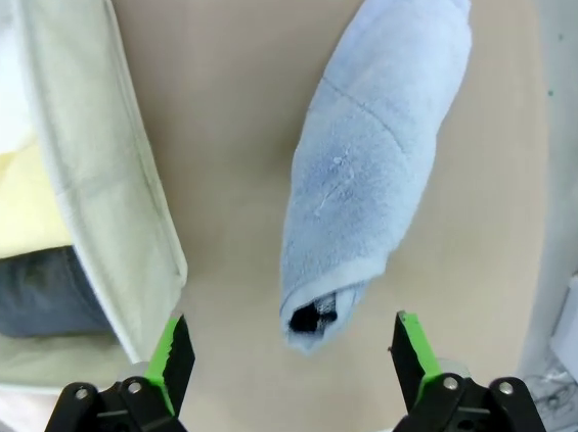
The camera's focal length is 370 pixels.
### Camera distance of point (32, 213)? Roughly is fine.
22cm

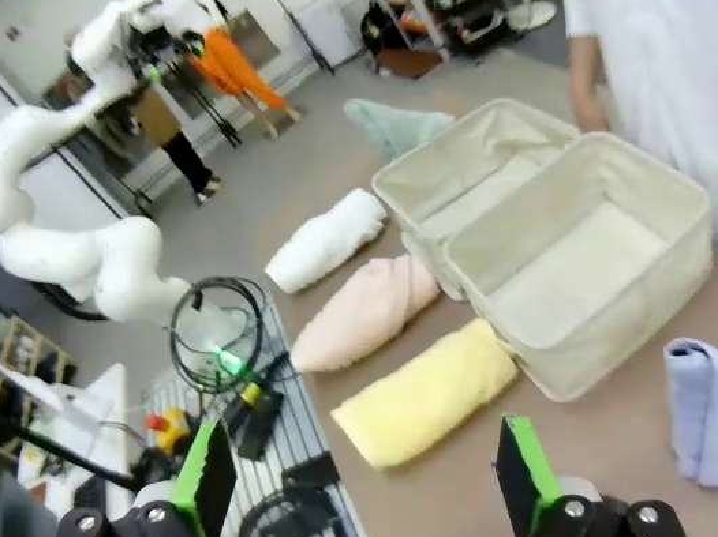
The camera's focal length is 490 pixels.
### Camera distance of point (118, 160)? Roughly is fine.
434cm

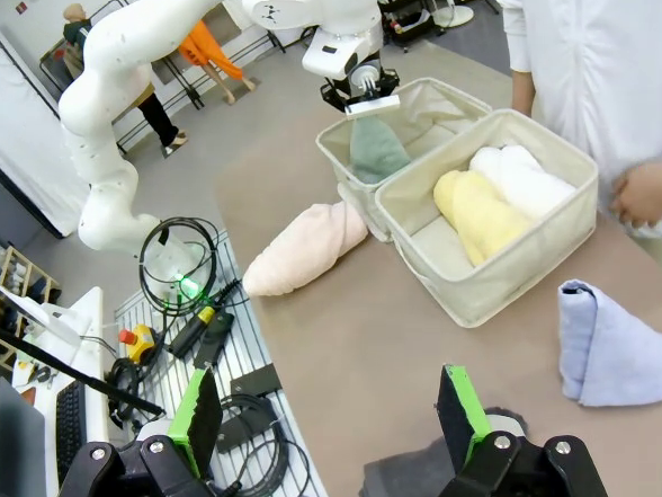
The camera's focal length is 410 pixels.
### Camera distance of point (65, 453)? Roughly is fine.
82cm

